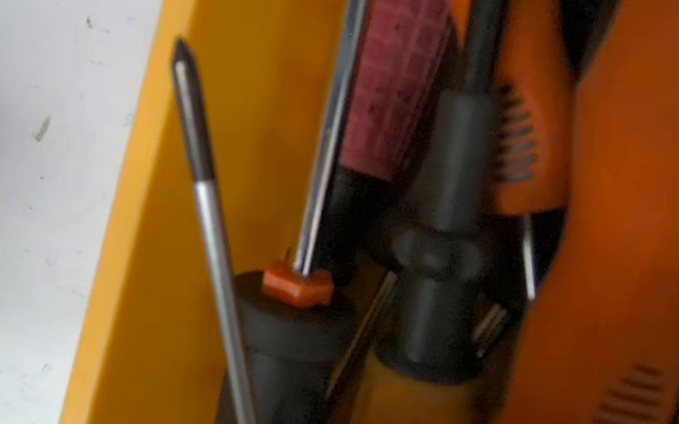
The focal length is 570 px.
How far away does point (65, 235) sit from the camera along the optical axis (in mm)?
155

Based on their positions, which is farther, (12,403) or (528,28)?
(12,403)

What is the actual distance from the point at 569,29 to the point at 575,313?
0.170ft

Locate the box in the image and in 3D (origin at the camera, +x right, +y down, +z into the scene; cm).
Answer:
[151, 308], at (-3.1, 1.5, 8.8)

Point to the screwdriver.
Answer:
(250, 421)

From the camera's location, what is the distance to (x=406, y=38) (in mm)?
111

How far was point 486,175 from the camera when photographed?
0.098 meters

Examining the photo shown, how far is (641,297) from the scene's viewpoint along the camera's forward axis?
0.086m

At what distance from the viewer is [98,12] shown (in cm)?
15.6

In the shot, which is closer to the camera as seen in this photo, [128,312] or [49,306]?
[128,312]

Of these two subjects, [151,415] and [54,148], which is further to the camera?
[54,148]

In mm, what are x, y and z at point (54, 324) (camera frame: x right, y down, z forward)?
(-84, 31, 155)

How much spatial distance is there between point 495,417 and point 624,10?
0.186 feet

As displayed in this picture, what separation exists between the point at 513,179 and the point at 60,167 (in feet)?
0.396

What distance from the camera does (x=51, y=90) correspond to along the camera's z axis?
0.158m

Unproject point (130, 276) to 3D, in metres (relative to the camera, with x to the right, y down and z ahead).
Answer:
(-0.032, 0.009, 0.083)

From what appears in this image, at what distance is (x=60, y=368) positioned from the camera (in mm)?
154

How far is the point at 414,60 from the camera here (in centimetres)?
11.1
